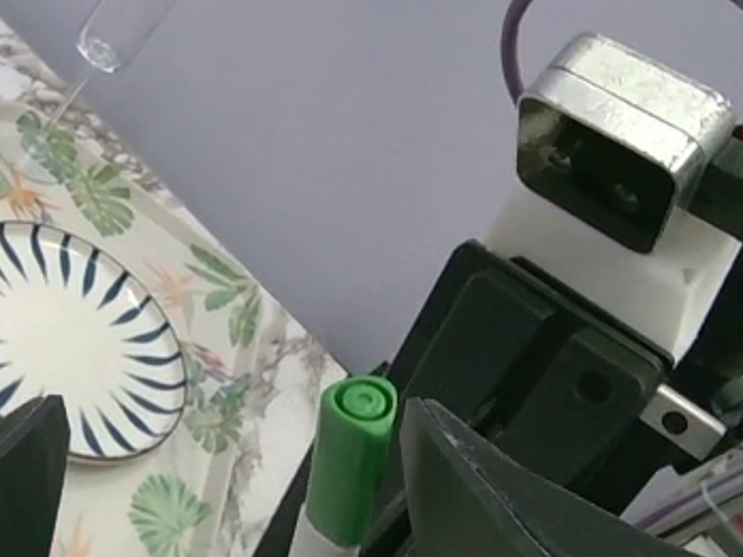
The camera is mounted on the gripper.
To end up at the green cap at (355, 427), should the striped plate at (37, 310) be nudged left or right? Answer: Right.
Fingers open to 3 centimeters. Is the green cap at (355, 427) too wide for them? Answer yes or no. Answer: No.
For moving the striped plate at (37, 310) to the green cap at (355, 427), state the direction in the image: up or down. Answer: Down.
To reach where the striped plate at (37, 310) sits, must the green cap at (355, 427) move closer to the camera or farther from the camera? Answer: Farther.
